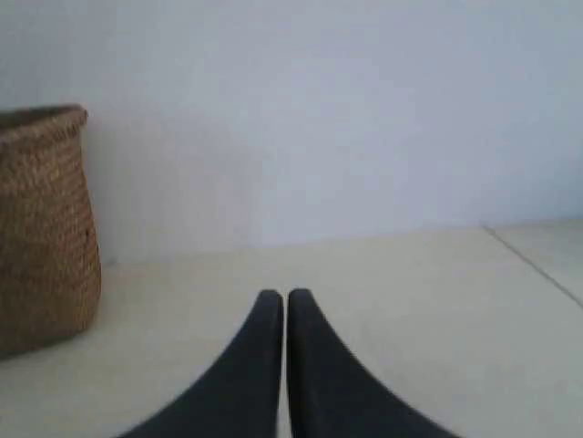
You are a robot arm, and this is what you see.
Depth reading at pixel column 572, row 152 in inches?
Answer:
about 28 inches
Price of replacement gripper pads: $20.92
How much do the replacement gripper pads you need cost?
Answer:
$20.92
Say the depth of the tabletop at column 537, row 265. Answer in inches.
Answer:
about 25 inches
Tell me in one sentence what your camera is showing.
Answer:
I see a pale, mostly empty surface in front of a plain light wall, with a brown woven basket on the left and my dark gripper fingers at the bottom.
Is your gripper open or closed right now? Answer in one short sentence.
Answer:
My gripper looks closed or very nearly closed.
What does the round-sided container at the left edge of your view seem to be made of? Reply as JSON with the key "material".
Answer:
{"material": "woven wicker"}
